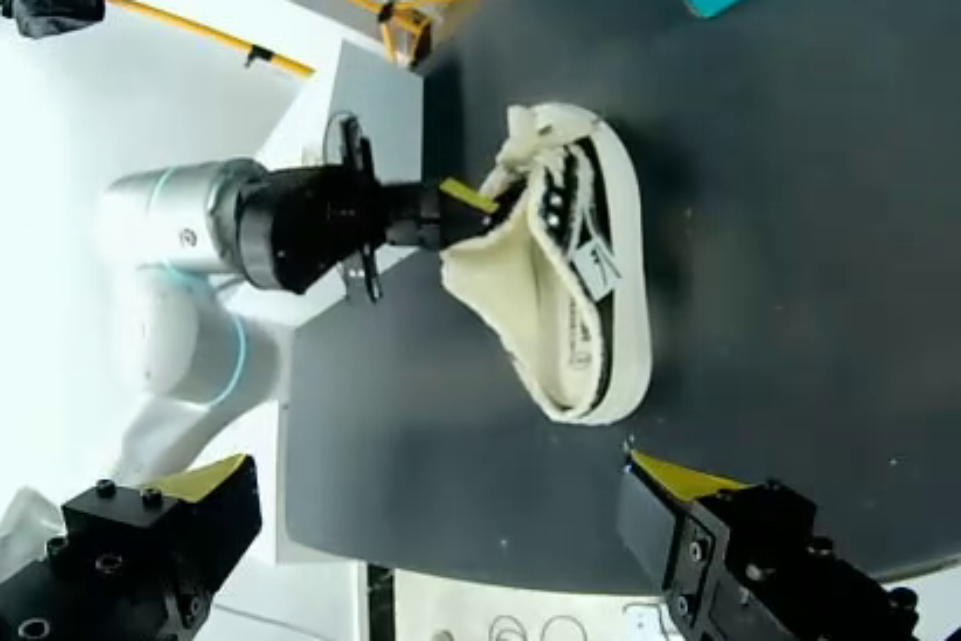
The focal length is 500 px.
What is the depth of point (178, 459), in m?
0.41
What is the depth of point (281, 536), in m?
1.12
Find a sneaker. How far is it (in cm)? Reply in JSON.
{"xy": [583, 260], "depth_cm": 29.7}
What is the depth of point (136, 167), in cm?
153.4
